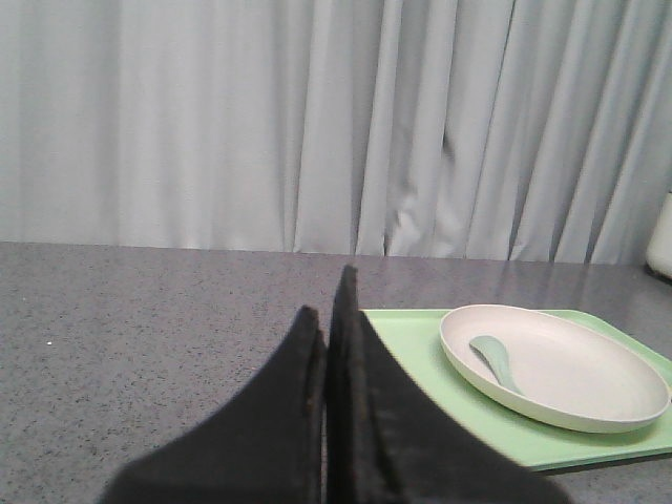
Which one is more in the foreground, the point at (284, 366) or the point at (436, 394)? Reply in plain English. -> The point at (284, 366) is closer to the camera.
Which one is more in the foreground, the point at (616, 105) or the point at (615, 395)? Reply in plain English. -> The point at (615, 395) is closer to the camera.
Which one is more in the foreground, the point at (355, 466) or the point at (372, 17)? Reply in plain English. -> The point at (355, 466) is closer to the camera.
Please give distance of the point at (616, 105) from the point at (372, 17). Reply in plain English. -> 48.5 cm
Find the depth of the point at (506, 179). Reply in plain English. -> The depth is 94.0 cm.
